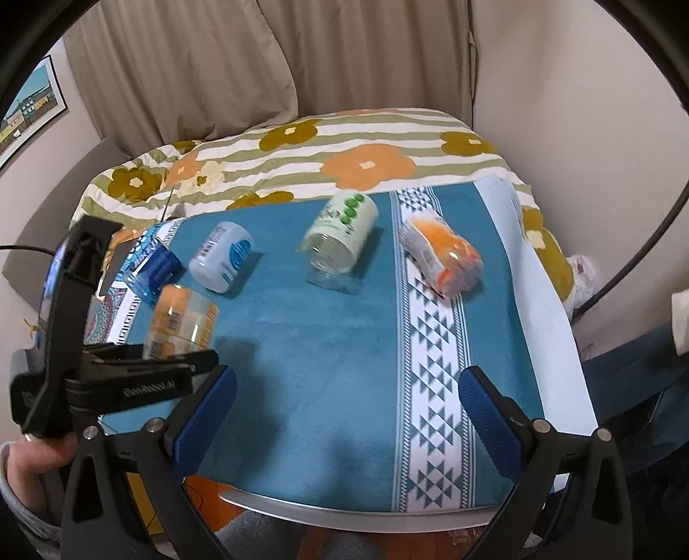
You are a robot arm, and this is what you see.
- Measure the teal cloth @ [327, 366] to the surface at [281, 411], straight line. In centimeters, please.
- around 6.3 cm
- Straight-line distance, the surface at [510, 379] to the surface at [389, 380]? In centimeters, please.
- around 11.8 cm
